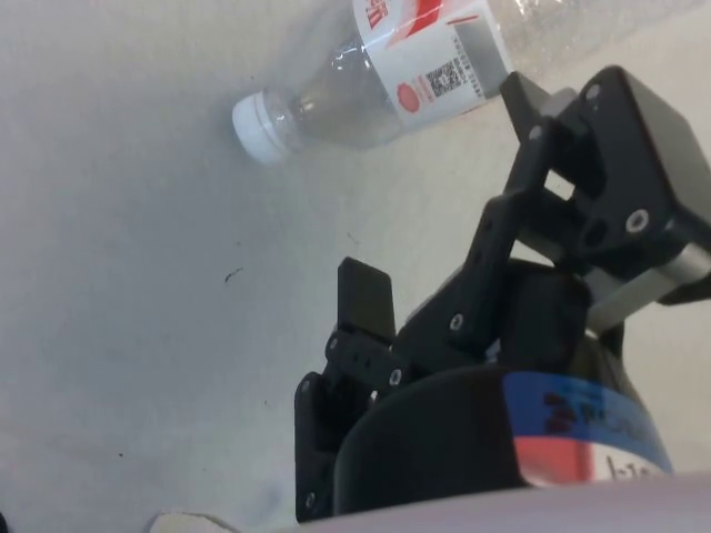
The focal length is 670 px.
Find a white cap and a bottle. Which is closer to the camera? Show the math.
White cap: at (252, 122), depth ≈ 30.6 cm
Bottle: at (381, 69), depth ≈ 27.1 cm
Comparison: 27.1 < 30.6
Closer: bottle
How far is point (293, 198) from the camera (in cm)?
38.2
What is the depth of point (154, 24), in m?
0.316
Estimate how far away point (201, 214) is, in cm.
38.8
